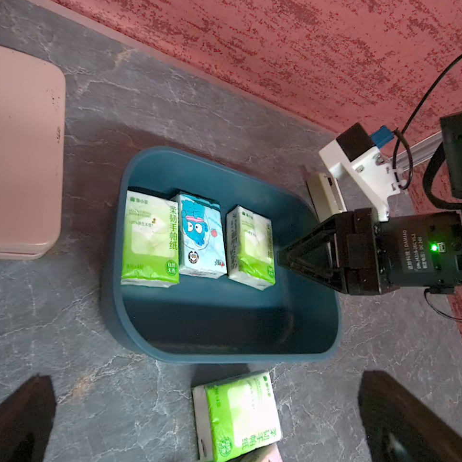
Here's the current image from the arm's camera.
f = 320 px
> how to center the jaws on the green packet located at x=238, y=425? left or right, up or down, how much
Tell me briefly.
The move is 25mm right and 183mm down.
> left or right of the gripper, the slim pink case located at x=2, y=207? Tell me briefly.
Going by the photo, left.
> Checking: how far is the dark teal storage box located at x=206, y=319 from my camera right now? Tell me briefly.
I'd estimate 314mm.
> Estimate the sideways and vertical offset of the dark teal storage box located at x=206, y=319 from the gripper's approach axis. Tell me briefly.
It's 1mm left and 145mm down.
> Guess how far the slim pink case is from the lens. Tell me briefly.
Its depth is about 224mm.
